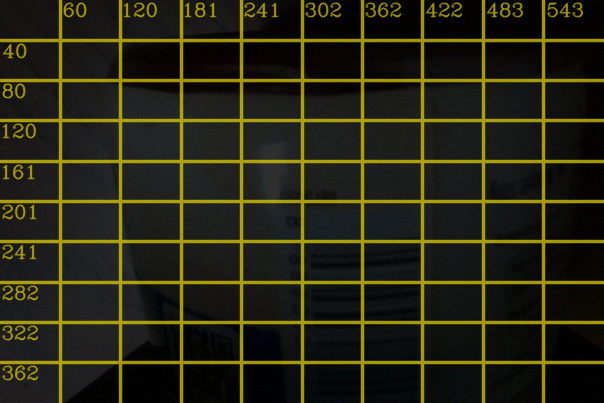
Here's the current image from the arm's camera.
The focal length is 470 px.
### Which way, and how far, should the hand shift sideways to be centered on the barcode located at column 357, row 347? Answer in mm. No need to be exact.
right by 2 mm

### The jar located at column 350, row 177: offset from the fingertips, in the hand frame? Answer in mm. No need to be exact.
right by 1 mm, up by 51 mm, back by 26 mm

